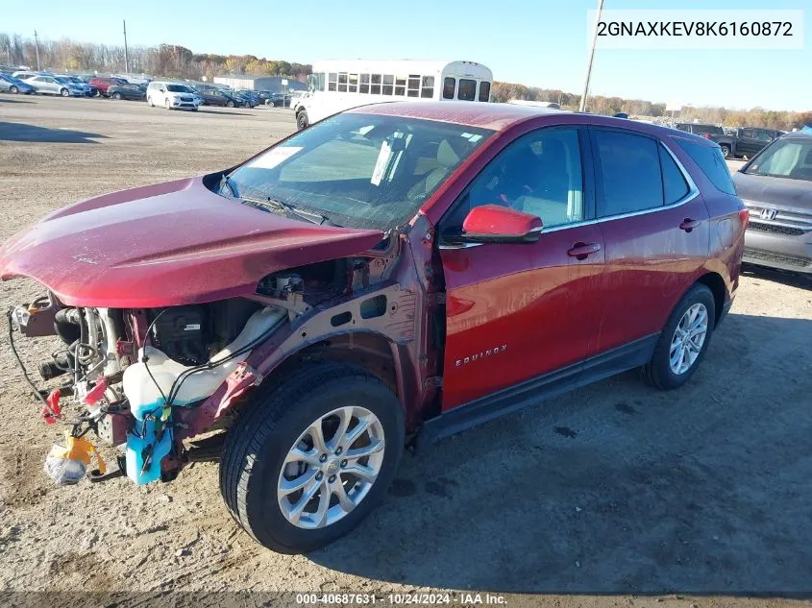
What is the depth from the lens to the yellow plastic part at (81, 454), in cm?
241.8
